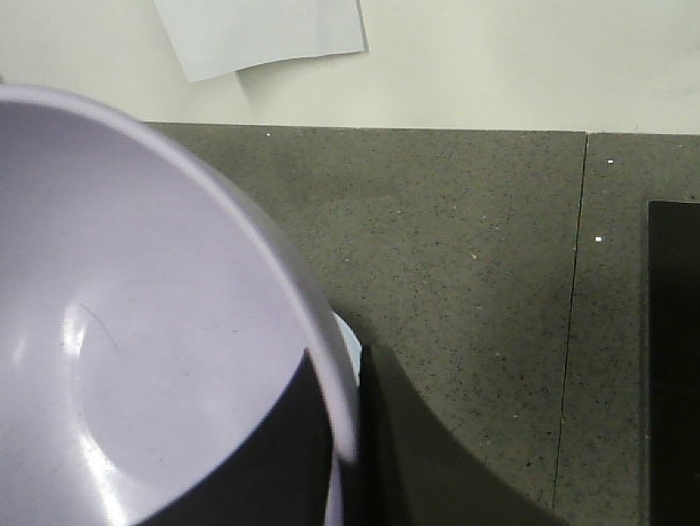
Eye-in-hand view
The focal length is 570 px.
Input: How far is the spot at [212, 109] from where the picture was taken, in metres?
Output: 0.783 metres
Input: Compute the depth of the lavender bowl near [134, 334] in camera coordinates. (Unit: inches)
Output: 6.3 inches
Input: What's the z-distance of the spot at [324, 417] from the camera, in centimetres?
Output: 8.7 centimetres
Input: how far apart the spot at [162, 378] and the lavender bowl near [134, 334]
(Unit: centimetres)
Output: 1.5 centimetres
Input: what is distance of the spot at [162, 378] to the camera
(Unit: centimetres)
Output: 16.0 centimetres
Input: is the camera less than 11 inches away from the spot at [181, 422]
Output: yes
